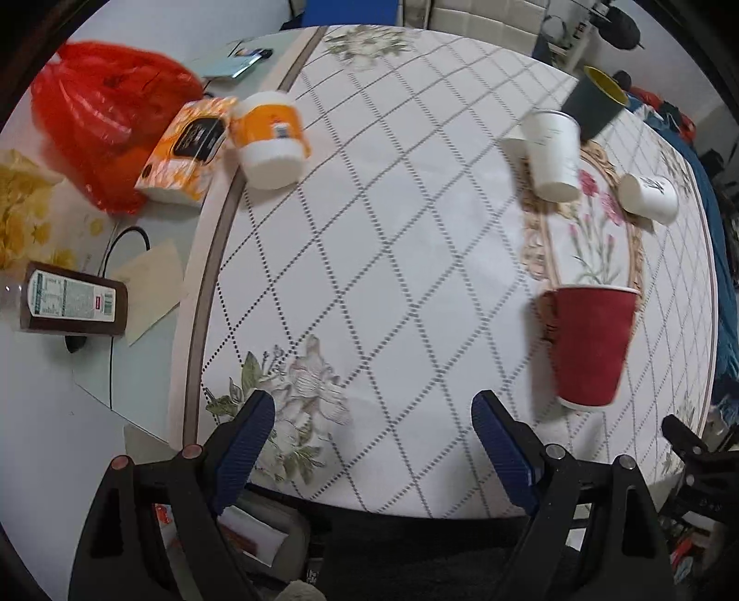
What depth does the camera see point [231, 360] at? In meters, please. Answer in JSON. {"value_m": 0.295}
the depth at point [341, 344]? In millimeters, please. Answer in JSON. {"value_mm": 298}
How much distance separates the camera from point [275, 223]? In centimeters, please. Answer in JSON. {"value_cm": 31.8}
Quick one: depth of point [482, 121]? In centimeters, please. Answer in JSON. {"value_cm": 31.2}
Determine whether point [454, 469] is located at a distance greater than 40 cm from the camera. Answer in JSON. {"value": false}
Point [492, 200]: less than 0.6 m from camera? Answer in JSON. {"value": true}
